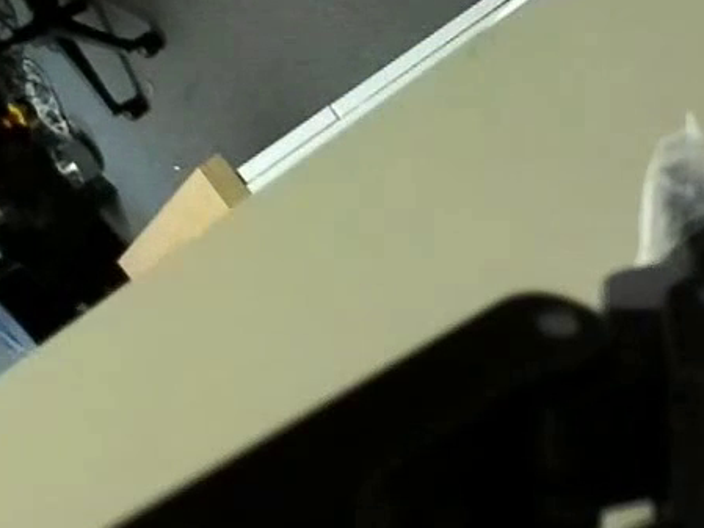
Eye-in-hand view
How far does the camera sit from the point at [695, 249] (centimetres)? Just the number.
14.1
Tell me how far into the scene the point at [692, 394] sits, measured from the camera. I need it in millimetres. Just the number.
101
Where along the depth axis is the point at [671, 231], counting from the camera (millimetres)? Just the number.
153
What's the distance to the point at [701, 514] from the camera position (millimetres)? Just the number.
86
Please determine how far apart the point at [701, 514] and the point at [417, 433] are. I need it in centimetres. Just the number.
2.7
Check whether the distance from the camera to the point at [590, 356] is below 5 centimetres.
No
